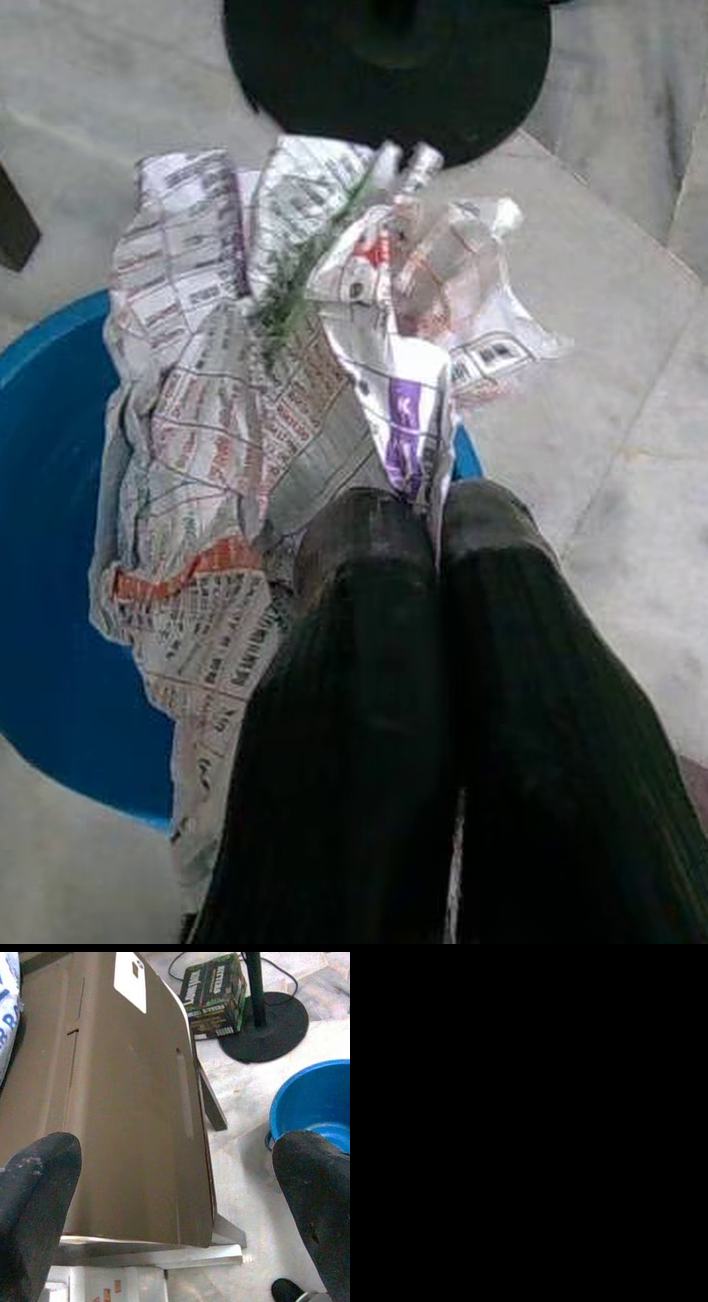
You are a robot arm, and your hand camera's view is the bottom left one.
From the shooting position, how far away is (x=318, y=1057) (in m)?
0.957

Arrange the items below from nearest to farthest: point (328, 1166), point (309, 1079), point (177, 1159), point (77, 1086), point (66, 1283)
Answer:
point (328, 1166) < point (77, 1086) < point (177, 1159) < point (66, 1283) < point (309, 1079)

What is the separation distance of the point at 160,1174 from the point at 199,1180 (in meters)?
0.077

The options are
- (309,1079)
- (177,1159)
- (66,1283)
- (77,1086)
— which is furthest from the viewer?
(309,1079)

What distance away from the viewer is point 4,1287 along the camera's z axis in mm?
57

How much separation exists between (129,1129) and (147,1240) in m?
0.092

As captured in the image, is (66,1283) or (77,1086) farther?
(66,1283)

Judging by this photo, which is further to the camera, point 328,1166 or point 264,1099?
point 264,1099

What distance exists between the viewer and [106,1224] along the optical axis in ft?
0.683

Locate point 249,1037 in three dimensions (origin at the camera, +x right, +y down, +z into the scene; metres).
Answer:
(0.241, -0.290, 1.030)

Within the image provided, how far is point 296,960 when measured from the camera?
113.1 centimetres

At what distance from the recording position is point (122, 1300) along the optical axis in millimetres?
560

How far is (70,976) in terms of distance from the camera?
0.326m

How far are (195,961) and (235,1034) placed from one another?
0.448 m

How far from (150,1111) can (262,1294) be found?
65.7 cm

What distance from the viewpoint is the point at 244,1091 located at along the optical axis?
3.230 ft

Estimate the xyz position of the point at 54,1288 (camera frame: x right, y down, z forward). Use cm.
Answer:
(-17.3, 23.1, 43.2)

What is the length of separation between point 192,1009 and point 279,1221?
0.673m

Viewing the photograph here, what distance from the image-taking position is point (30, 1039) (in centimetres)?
31.3

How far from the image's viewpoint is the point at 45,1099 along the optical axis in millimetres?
259

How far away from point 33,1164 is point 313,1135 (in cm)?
7.6

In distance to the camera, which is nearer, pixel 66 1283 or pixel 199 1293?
pixel 66 1283

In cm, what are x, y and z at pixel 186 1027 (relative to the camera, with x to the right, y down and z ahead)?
(1.7, -14.9, 47.3)
